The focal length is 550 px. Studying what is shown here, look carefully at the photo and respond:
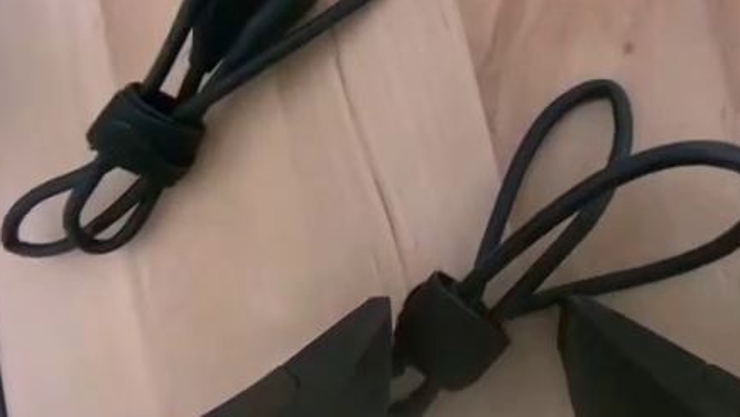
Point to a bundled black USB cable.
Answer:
(573, 238)

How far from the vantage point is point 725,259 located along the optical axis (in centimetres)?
9.5

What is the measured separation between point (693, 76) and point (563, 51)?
0.99 inches

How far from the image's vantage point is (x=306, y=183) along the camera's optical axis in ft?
0.43

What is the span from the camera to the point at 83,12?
15.8cm

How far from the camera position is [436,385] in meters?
0.11

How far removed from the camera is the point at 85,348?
155 millimetres

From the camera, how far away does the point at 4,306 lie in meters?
0.17

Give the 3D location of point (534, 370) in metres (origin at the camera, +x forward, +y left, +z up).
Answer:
(0.109, -0.034, -0.033)

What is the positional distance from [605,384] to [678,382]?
0.02 metres

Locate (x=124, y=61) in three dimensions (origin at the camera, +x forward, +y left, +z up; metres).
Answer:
(0.152, 0.063, 0.038)

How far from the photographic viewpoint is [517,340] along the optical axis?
4.34 inches

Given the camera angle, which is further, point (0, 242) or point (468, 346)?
point (0, 242)

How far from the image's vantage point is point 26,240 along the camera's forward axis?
164 millimetres

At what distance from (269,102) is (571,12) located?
2.80 inches

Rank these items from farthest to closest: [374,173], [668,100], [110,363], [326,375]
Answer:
[110,363] > [374,173] > [668,100] > [326,375]

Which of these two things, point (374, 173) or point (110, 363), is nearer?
point (374, 173)

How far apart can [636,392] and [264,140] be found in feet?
0.32
